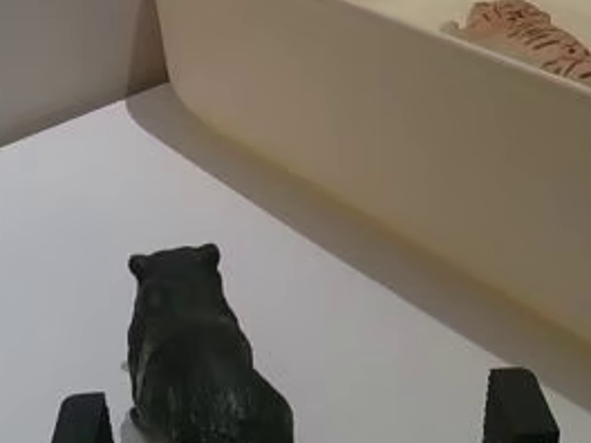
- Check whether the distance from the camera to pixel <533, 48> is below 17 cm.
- no
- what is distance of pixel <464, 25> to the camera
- 38.6 cm
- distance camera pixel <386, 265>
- 27.5 cm
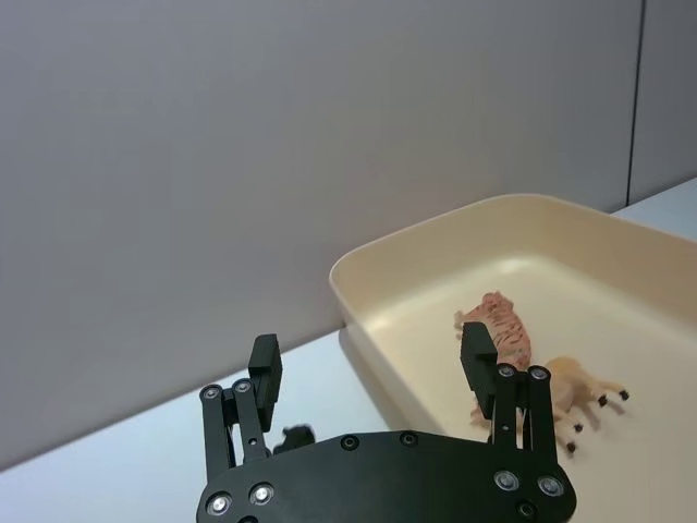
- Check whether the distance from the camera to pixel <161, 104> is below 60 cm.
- yes
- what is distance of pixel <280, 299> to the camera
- 40.2 cm
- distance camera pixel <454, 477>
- 10.9 cm
